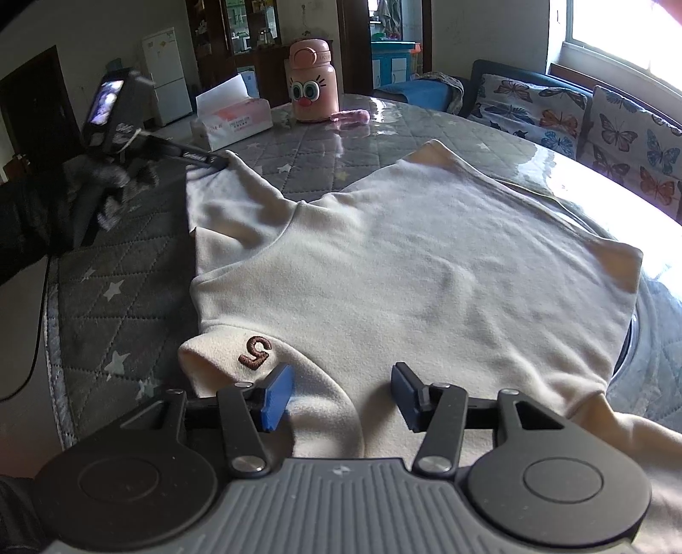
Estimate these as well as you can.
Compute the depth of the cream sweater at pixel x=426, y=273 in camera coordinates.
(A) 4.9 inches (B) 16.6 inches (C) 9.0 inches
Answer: C
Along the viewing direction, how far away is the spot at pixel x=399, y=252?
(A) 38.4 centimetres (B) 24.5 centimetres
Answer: B
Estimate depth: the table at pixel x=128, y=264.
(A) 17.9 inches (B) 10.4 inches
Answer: B
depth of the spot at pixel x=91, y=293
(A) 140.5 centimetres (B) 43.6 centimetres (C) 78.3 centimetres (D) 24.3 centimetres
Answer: D
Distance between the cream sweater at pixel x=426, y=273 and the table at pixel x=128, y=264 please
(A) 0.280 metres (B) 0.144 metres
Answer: A
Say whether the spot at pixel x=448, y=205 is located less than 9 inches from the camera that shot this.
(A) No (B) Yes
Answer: A
